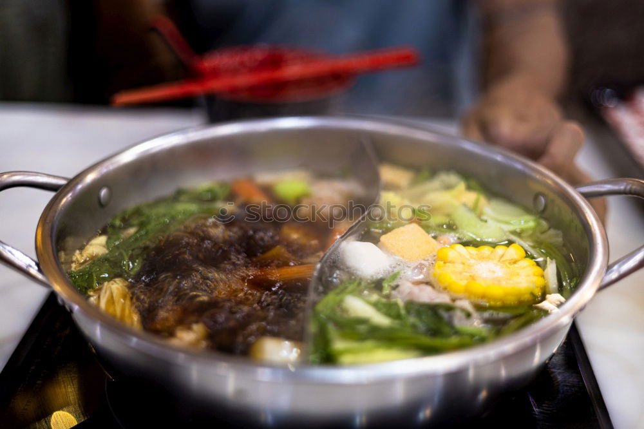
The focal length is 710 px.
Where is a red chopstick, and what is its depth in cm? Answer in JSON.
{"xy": [271, 75], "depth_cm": 57.2}
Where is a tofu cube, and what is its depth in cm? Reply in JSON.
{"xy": [409, 243], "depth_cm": 40.6}
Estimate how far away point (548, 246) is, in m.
0.42
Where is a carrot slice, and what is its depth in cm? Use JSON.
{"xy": [282, 276], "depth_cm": 38.5}
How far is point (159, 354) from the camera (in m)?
0.29
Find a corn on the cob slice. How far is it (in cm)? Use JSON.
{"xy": [490, 274], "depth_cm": 37.2}
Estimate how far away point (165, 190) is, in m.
0.49
